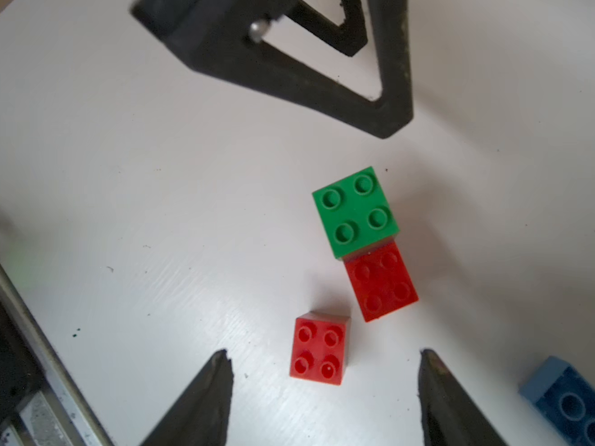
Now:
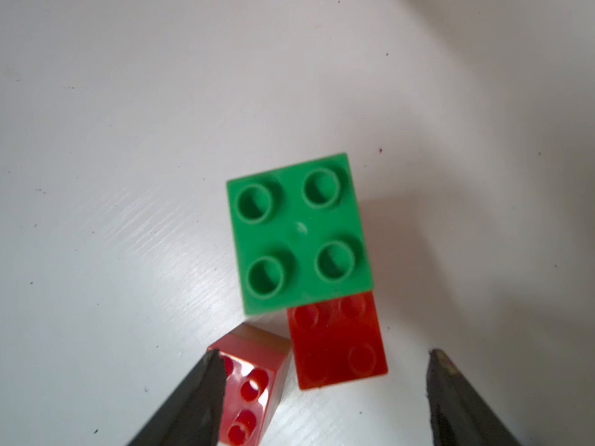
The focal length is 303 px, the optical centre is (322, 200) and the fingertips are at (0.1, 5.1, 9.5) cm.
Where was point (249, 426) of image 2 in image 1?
[334, 364]
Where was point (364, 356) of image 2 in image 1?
[401, 289]
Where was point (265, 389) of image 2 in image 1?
[340, 339]
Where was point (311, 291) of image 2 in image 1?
[367, 237]
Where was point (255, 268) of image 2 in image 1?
[337, 230]
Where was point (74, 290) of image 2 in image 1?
[181, 312]
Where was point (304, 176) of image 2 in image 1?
[353, 180]
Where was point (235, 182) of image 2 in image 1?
[318, 191]
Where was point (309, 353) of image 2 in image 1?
[367, 295]
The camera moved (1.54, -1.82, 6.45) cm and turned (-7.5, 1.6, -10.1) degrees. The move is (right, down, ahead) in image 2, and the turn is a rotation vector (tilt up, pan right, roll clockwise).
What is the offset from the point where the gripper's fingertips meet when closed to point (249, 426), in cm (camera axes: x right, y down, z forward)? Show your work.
Match in image 1: (334, 364)
Lens distortion: small
Without the rotation = (334, 364) rotated by (7.5, -1.6, 10.1) degrees = (301, 315)
Disparity in y = 315 - 426 = -111 px
Pixels from centre = 315 - 200 = 115 px
Depth = (focal length * move down - pixels from centre * move ahead) / disparity = (303 * (-1.82) - 115 * 6.45) / (-111) = (-551.46 - 741.75) / (-111) = -1293.21 / (-111) = 11.7 cm
Right of the camera ≈ -2.8 cm
Down from the camera ≈ 8.2 cm
From the fingertips = (right, down, depth) - fingertips = (-2.8, 8.2, 11.7) - (0.1, 5.1, 9.5) = (-2.9, 3.1, 2.2) cm
Between the fingers? no
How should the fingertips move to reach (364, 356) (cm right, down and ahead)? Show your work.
Match in image 1: (401, 289)
Lens distortion: small
Without the rotation = (401, 289) rotated by (7.5, -1.6, 10.1) degrees = (377, 258)
Disparity in y = 258 - 356 = -98 px
Pixels from centre = 258 - 200 = 58 px
Depth = (focal length * move down - pixels from centre * move ahead) / disparity = (303 * (-1.82) - 58 * 6.45) / (-98) = (-551.46 - 374.1) / (-98) = -925.56 / (-98) = 9.4 cm
Right of the camera ≈ 1.3 cm
Down from the camera ≈ 4.5 cm
From the fingertips = (right, down, depth) - fingertips = (1.3, 4.5, 9.4) - (0.1, 5.1, 9.5) = (1.2, -0.6, -0.1) cm
Between the fingers? yes
